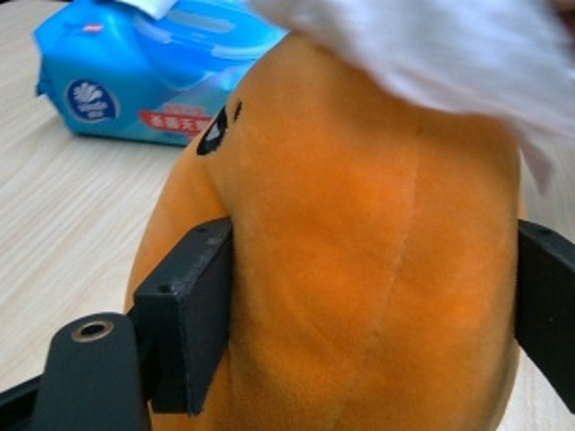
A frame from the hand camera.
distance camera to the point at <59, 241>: 0.23 m
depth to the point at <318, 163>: 0.08 m
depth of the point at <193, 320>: 0.07 m
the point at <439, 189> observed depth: 0.08 m
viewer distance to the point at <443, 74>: 0.08 m
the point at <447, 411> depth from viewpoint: 0.07 m
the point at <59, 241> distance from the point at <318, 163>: 0.20 m
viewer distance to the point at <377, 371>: 0.07 m
